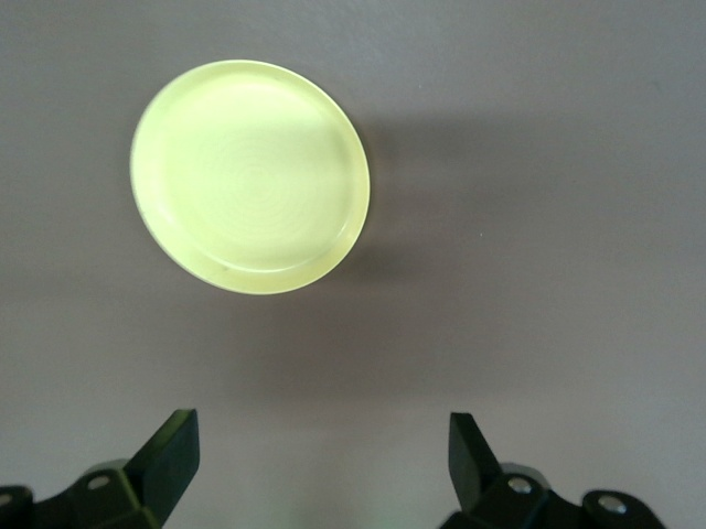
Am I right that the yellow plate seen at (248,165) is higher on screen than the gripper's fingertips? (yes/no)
Yes.
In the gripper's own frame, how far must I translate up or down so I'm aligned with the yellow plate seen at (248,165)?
It's 11.9 cm up.
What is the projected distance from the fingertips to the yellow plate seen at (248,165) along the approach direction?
Something like 19.5 cm.
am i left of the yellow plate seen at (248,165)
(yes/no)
no
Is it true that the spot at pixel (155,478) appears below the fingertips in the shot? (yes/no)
Yes.
